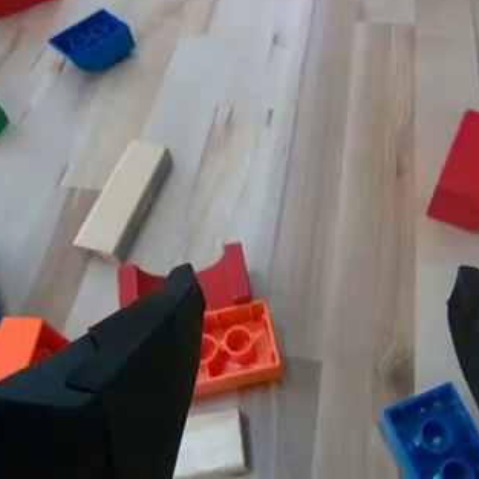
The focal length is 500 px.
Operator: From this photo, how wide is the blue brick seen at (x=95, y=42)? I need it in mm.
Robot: It's about 45 mm across.
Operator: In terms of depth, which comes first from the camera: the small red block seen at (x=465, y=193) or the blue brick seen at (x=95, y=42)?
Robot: It's the small red block.
